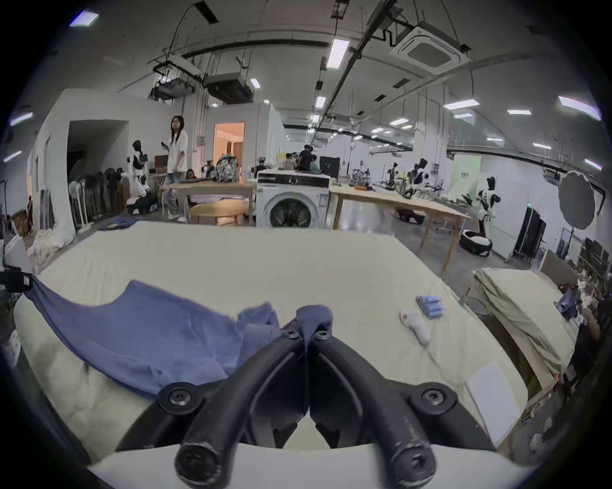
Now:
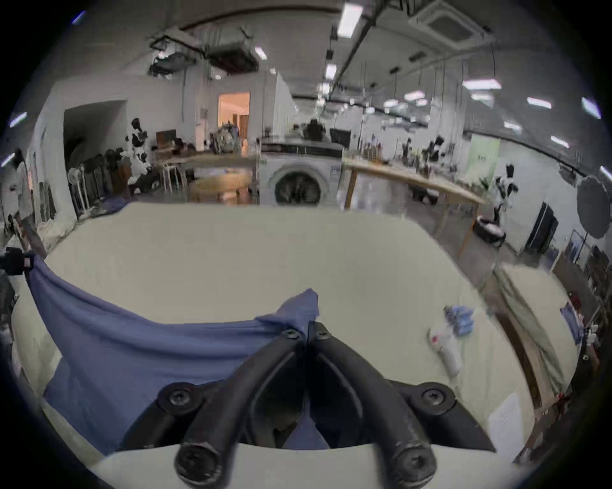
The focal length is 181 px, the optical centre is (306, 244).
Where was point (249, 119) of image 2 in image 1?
[243, 147]
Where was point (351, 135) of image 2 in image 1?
[340, 162]
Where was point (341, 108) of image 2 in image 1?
[330, 136]
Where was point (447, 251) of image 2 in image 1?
[433, 265]
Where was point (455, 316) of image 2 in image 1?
[425, 303]
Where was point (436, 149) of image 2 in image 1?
[420, 171]
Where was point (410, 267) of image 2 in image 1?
[386, 271]
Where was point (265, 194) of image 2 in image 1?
[261, 219]
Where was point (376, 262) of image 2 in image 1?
[356, 268]
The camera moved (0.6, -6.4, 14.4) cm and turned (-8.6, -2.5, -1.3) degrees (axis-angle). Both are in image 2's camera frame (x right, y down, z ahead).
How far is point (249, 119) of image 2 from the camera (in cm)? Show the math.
Same point in image 1: (243, 147)
Lens distortion: too large to triangulate
Depth ≈ 478.8 cm
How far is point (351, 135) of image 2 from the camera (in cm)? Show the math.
Same point in image 1: (340, 162)
Lens distortion: too large to triangulate
Depth ≈ 670.8 cm
